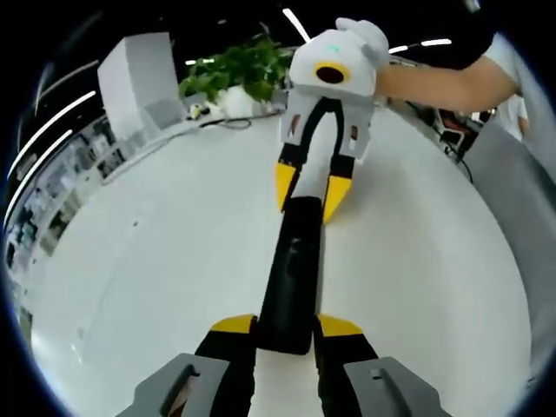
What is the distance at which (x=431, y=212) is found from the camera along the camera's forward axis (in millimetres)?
188

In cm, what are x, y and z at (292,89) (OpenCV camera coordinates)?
(0.5, -14.0, 15.8)

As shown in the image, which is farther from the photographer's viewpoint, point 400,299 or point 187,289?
point 187,289

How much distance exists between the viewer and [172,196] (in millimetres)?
267

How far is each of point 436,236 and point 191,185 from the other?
367mm

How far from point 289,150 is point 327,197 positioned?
0.198ft

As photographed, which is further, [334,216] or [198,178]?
[198,178]

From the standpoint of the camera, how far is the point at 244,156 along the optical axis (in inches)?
12.92

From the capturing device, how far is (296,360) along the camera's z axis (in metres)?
0.106

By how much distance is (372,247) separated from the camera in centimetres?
16.7

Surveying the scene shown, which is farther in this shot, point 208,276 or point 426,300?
point 208,276

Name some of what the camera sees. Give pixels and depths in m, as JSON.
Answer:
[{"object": "potted plant", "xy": [229, 74], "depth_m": 0.373}, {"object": "remote control", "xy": [294, 274], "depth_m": 0.142}, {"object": "white counter", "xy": [155, 261], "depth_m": 0.177}]

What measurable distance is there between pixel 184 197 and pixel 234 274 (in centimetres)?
17.5

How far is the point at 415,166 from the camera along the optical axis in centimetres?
26.7

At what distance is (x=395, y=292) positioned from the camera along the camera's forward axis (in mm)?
132

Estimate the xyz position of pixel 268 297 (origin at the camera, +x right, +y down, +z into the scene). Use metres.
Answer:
(-0.014, 0.055, 0.128)

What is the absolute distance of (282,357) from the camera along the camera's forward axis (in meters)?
0.108

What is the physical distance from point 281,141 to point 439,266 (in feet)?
0.684
